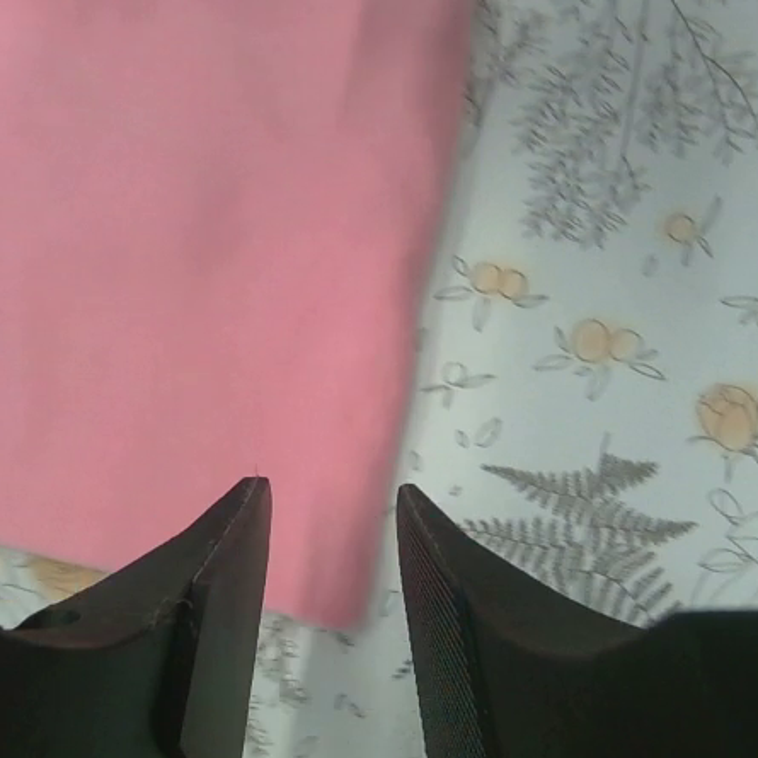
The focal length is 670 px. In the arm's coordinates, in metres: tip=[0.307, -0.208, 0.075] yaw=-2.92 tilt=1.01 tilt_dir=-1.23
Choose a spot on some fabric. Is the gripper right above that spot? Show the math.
Fabric: pixel (111, 230)
Going straight down, the gripper lands at: (362, 496)
Offset right in the image ≈ -0.083 m
Offset up in the image ≈ 0.086 m
Image right, in the arm's axes = (cos(yaw), sin(yaw)) = (cos(-2.92), sin(-2.92)) = (-0.976, -0.220)
Image up, in the arm's axes = (-sin(yaw), cos(yaw)) = (0.220, -0.976)
Move = offset right · image right + offset up · image up = -0.083 · (-0.976, -0.220) + 0.086 · (0.220, -0.976) = (0.100, -0.066) m
Target = tip + move = (0.307, -0.208) + (0.100, -0.066) = (0.407, -0.274) m
Length of the move = √(0.100² + (-0.066)²) = 0.120 m
Lined up (within 0.02 m)? 0.120 ≥ 0.02, so no
